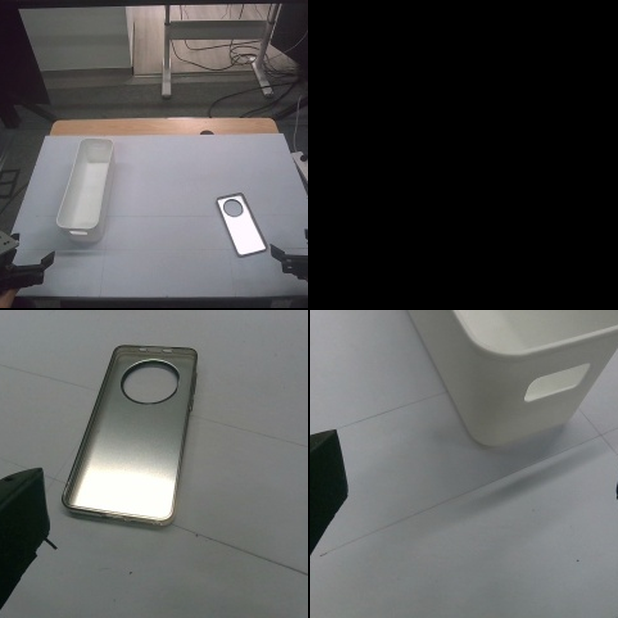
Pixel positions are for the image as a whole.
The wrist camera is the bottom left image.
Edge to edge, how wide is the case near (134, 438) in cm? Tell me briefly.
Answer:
Maybe 8.3 centimetres.
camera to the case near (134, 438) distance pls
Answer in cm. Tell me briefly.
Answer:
About 22.6 centimetres.
